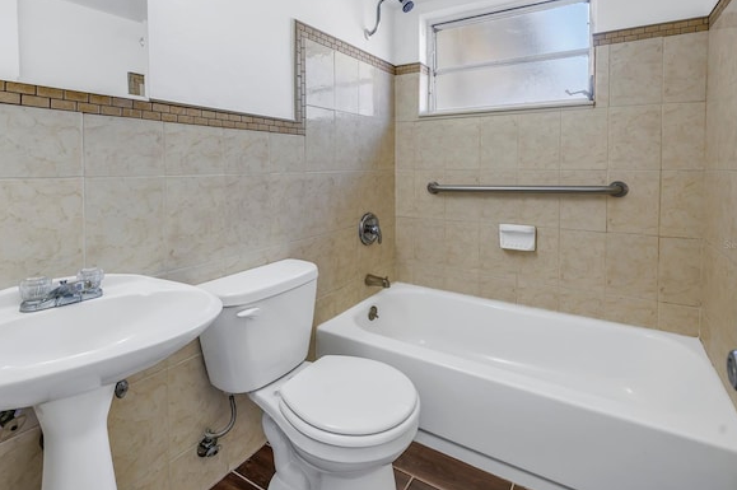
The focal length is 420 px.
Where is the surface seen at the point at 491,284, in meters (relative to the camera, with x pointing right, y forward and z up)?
(0.70, 2.40, -0.22)

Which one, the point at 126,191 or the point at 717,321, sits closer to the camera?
the point at 126,191

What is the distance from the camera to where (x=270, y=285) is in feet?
4.80

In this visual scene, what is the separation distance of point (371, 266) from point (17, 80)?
1765mm

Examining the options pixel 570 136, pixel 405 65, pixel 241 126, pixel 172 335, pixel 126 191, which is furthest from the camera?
pixel 405 65

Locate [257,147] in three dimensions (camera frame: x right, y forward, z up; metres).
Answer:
(-0.44, 1.66, 0.39)

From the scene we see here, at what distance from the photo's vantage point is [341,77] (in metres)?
2.08

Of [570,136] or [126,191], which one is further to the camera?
[570,136]

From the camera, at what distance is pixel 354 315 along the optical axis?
2.19 meters

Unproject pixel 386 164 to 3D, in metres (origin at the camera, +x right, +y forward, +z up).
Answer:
(0.11, 2.52, 0.48)

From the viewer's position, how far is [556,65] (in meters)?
2.23

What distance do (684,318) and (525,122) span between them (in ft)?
3.91

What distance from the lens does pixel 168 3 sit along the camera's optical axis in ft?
4.30

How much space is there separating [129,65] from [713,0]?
2.25 metres

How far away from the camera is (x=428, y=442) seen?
6.01ft

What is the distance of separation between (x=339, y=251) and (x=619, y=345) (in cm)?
143

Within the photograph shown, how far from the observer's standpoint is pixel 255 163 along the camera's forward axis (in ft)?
5.42

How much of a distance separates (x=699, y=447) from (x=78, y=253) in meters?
1.87

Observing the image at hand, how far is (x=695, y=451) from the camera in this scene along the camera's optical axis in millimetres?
1264

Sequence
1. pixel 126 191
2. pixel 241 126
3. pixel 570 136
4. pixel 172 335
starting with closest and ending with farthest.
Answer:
pixel 172 335, pixel 126 191, pixel 241 126, pixel 570 136

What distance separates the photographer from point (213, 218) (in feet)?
4.96

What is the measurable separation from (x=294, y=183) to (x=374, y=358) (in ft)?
2.79

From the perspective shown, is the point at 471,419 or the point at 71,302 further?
the point at 471,419
